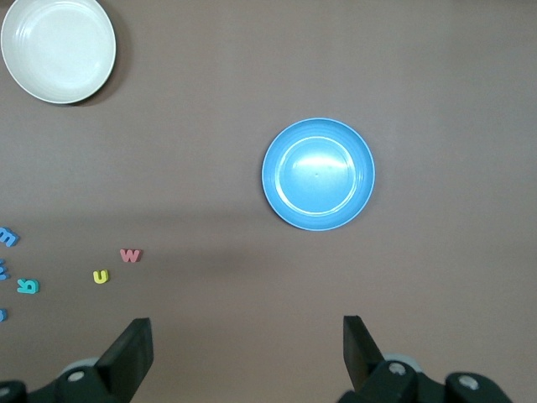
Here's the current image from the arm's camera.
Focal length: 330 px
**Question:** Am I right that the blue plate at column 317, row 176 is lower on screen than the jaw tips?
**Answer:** No.

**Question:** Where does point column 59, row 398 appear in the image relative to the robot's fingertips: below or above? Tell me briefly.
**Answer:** In the image, point column 59, row 398 is below the robot's fingertips.

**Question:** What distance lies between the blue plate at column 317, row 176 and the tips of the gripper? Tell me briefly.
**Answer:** 44.5 cm, roughly.

